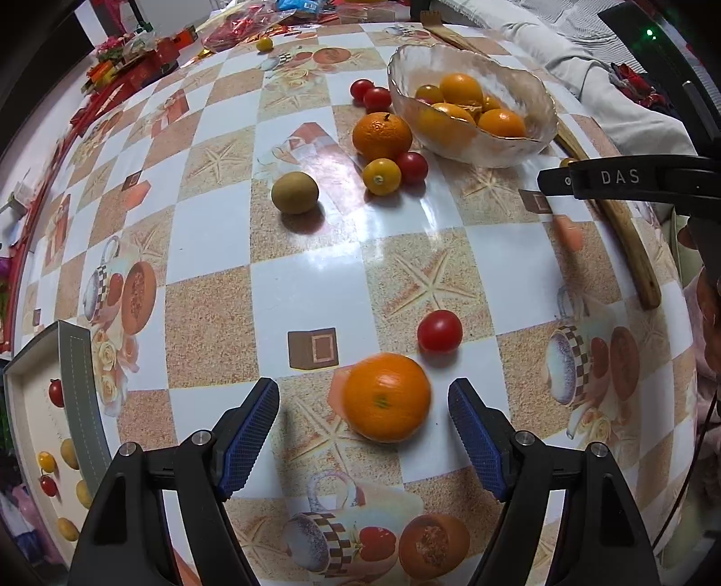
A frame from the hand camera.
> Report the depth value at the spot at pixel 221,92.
20.1 cm
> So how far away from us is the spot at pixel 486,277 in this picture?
14.6 cm
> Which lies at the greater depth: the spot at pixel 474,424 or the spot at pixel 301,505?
the spot at pixel 301,505
